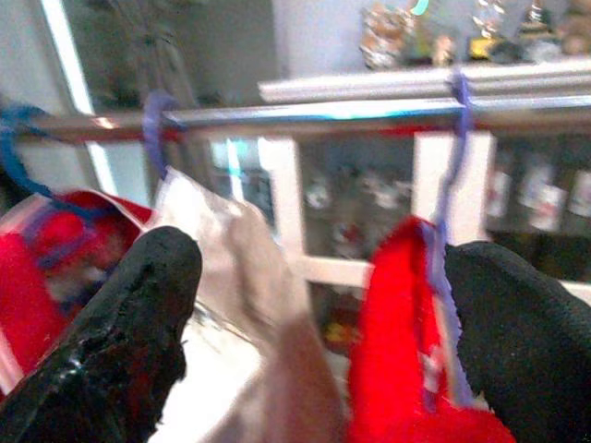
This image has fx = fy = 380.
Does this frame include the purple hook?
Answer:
yes
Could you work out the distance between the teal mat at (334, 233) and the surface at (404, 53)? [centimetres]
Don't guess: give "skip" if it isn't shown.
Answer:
skip
